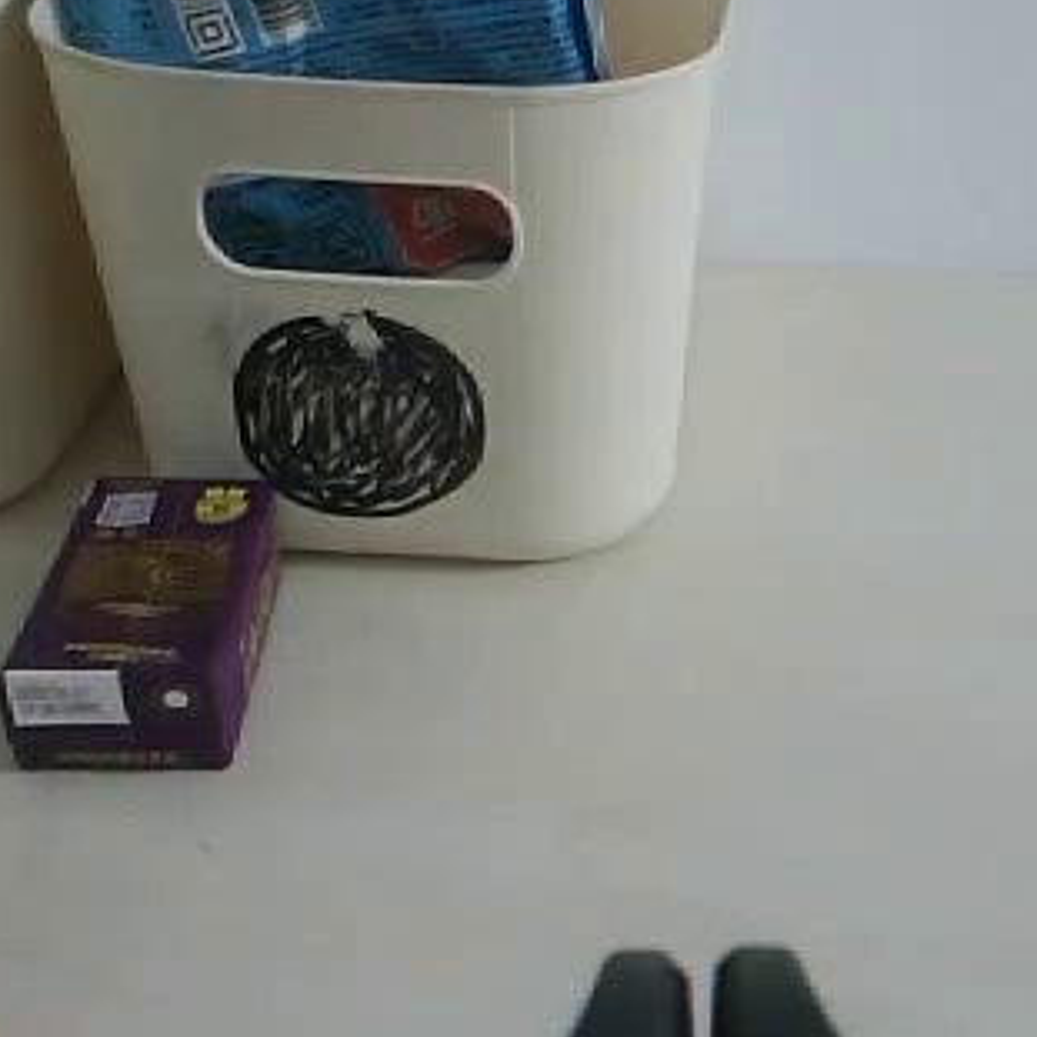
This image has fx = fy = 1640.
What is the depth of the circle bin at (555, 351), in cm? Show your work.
Real span: about 15.6 cm
Edge pixels: (114, 314), (697, 202)
Apparent span = sqrt((697 - 114)^2 + (314 - 202)^2) = 594 px
Depth = focal length * real span / apparent span = 1640 * 15.6 / 594 = 43.1 cm
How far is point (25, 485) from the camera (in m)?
0.491
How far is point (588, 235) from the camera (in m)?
0.412
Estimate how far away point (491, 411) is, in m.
0.439
